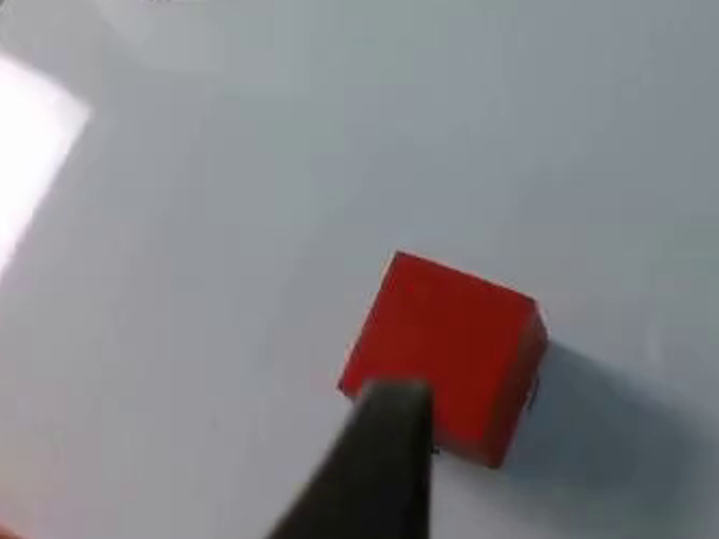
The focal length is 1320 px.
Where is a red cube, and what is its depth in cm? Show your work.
Position in the image: (447, 327)
Endpoints: (364, 324), (529, 390)
Size in the image = √((529 − 364)² + (390 − 324)²) = 178 px
True size ≈ 6.0 cm
Depth = focal length × true size ÷ size in the image = 1320 × 6.0 ÷ 178 = 44.5 cm
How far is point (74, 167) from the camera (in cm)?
53.5
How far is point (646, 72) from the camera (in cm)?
50.3
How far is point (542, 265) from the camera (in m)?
0.48
